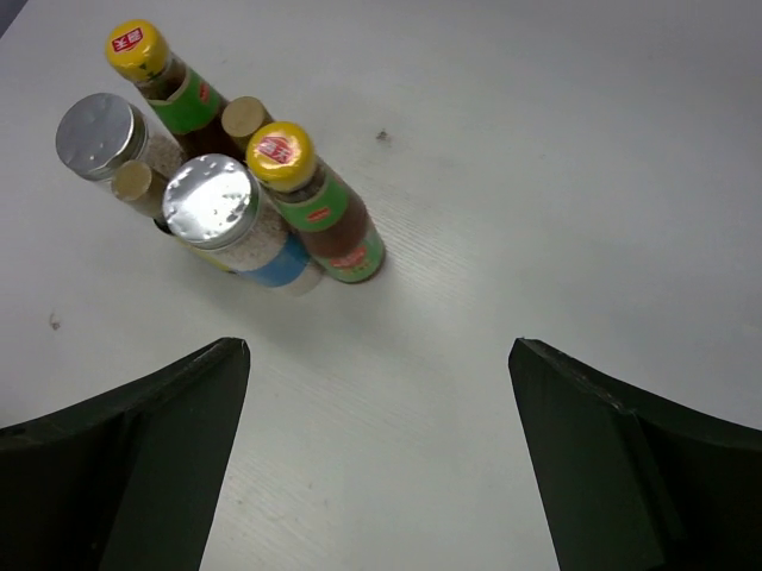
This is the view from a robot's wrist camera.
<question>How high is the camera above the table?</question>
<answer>approximately 381 mm</answer>
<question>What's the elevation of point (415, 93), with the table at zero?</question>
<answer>approximately 0 mm</answer>
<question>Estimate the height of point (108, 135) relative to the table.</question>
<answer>approximately 146 mm</answer>
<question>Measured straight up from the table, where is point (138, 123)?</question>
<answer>approximately 141 mm</answer>
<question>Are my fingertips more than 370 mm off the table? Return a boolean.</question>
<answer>false</answer>
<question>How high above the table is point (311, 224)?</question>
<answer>approximately 134 mm</answer>
